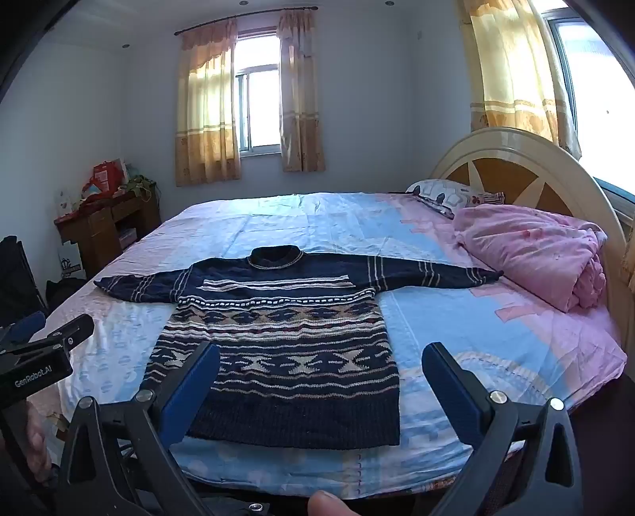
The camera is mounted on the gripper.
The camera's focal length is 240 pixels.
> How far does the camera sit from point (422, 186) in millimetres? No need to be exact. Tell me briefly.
The camera is separated from point (422, 186) by 1214mm.
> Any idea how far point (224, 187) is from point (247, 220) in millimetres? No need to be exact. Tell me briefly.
As the crow flies, point (224, 187) to point (247, 220) is 1400mm.
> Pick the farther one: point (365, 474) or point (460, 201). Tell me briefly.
From the camera's viewpoint, the farther of point (365, 474) and point (460, 201) is point (460, 201).
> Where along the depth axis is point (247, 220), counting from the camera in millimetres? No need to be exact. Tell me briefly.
Measured from the camera, point (247, 220) is 1022mm away.
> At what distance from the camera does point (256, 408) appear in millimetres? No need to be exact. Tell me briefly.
From where the picture was taken, point (256, 408) is about 283mm away.
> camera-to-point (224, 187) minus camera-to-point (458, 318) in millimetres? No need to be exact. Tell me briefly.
The range offset of point (224, 187) beyond point (458, 318) is 1696mm.
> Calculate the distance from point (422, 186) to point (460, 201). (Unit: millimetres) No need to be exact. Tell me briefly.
The vector from point (422, 186) to point (460, 201) has a length of 342mm.
